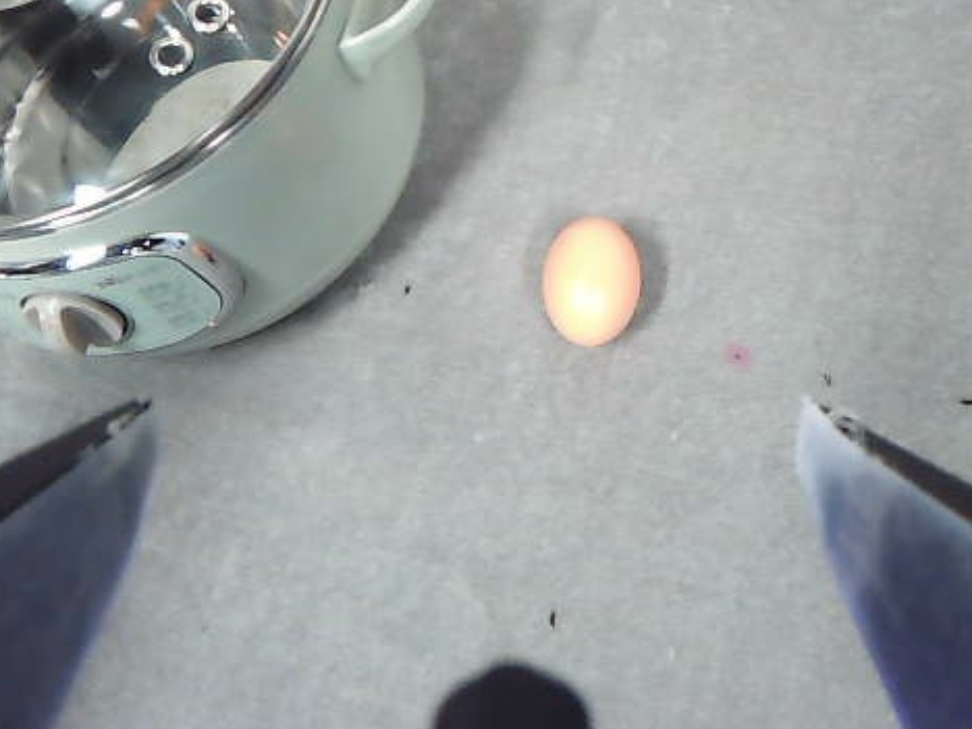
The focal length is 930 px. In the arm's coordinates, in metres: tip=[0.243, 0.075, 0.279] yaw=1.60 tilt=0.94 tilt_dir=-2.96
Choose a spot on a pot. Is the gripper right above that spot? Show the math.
Pot: pixel (318, 185)
Spot straight below the gripper: (632, 679)
Gap right in the image: about -0.113 m
Gap up in the image: about 0.179 m
Image right, in the arm's axes = (cos(yaw), sin(yaw)) = (cos(1.60), sin(1.60)) = (-0.029, 1.000)
Image up, in the arm's axes = (-sin(yaw), cos(yaw)) = (-1.000, -0.029)
Move = gap right * image right + gap up * image up = -0.113 * (-0.029, 1.000) + 0.179 * (-1.000, -0.029) = (-0.176, -0.118) m
Target = tip + move = (0.243, 0.075) + (-0.176, -0.118) = (0.067, -0.043) m
Length of the move = sqrt((-0.176)^2 + (-0.118)^2) = 0.212 m
Lined up (within 0.02 m)? 0.212 >= 0.02, so no
